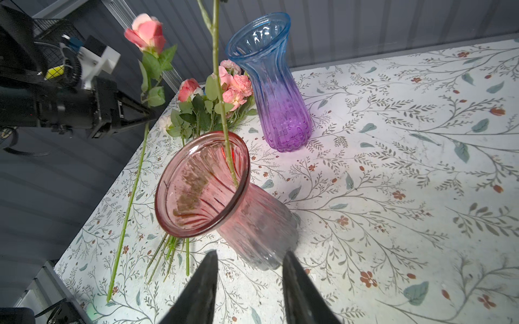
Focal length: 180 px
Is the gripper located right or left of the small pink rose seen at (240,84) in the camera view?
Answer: Right.
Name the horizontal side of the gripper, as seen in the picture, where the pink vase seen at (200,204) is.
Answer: Left.
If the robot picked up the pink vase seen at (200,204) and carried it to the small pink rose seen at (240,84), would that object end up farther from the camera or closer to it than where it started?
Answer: Farther.
